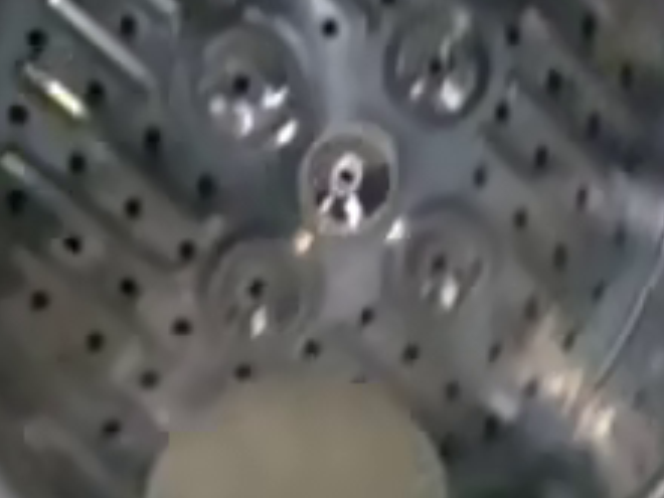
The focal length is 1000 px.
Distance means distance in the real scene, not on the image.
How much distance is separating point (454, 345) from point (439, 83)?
0.101 m

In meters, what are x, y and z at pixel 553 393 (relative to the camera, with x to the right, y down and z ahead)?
(0.089, 0.059, 0.406)

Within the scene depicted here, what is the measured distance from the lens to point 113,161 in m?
0.342

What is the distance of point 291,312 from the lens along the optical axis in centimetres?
37.2

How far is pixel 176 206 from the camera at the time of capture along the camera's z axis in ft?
1.155

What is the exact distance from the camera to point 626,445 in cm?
38.2

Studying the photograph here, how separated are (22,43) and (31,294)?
3.32 inches

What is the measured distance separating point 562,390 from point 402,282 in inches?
3.31

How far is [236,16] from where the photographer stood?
346 millimetres

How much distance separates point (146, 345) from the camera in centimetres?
35.9

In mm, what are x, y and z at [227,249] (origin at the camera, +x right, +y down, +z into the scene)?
(-38, 0, 361)

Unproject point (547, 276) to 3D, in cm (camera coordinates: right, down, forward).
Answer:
(8.5, 1.1, 40.0)

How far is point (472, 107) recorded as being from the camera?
37.8 centimetres

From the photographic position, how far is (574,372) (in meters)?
0.407

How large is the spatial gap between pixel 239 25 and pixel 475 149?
10.0 centimetres

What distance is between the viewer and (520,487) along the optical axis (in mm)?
392

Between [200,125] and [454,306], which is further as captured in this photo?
[454,306]

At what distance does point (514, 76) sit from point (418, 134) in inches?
1.70
